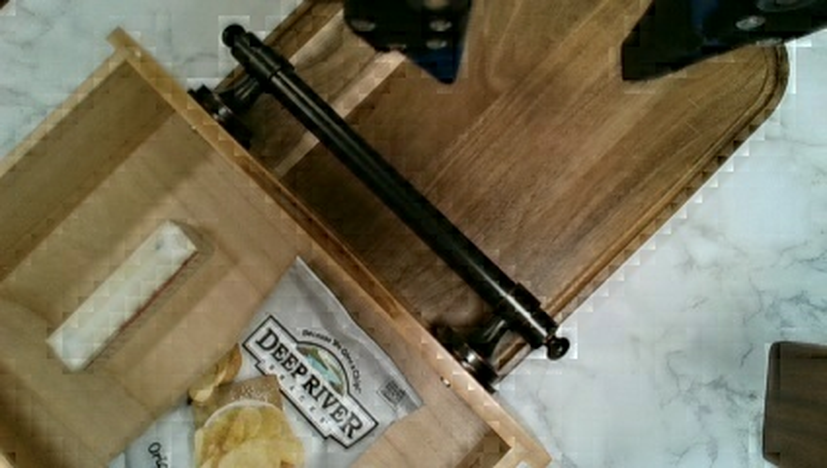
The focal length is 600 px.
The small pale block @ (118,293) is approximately 1.2 inches in width.
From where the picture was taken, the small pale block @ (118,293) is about 15.8 inches away.
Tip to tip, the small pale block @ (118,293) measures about 4.5 inches.
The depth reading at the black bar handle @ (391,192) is 14.9 inches.
